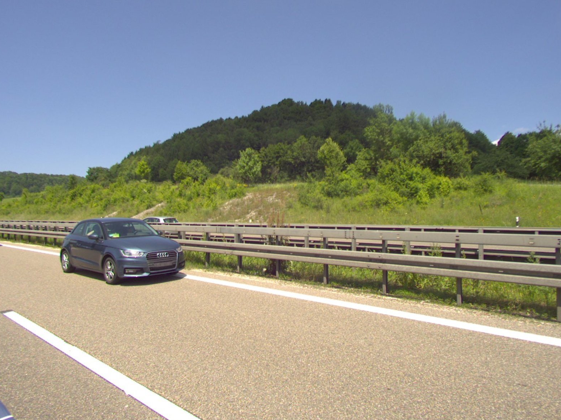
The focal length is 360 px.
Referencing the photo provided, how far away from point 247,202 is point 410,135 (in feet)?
79.5

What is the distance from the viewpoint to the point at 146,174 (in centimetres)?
7400

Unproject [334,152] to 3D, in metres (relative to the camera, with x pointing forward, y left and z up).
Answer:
(42.71, -6.34, 6.64)

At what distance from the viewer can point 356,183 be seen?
125ft

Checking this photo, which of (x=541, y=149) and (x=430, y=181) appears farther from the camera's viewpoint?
(x=541, y=149)

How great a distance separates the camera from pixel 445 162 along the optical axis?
154ft

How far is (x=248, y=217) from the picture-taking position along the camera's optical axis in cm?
4191

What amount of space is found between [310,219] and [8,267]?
90.0 ft

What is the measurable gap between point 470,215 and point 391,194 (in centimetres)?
730

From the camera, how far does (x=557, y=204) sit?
25214mm

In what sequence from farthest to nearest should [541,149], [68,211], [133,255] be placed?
[68,211]
[541,149]
[133,255]

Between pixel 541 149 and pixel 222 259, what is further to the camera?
pixel 541 149

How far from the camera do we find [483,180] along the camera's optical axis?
1185 inches

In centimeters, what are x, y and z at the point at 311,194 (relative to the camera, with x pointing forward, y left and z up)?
(4071, -344, 172)

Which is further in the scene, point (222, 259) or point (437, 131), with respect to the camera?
point (437, 131)

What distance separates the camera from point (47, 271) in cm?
934

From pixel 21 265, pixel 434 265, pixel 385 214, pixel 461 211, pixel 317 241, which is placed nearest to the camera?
pixel 434 265

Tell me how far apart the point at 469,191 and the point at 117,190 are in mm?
68085

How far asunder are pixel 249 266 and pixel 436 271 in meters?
5.05

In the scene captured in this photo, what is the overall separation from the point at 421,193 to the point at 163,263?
27.9 meters

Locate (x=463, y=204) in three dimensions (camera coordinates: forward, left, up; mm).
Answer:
(29413, -14465, 472)

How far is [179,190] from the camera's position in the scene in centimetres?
5965

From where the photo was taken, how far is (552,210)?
24.8 meters
